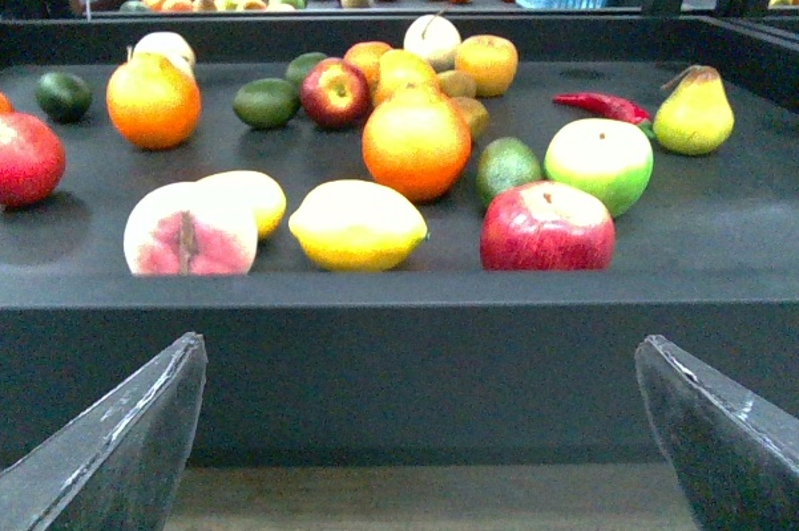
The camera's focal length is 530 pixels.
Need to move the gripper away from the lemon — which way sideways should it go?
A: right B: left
A
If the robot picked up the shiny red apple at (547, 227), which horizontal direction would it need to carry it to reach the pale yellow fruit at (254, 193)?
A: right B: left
B
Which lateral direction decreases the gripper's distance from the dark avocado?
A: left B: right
B
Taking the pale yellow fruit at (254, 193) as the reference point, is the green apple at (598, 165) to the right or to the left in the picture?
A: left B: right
B
